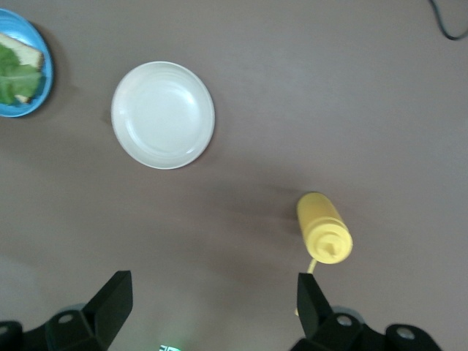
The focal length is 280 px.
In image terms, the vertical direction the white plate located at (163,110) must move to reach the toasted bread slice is up.
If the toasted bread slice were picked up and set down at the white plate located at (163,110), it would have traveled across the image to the right.
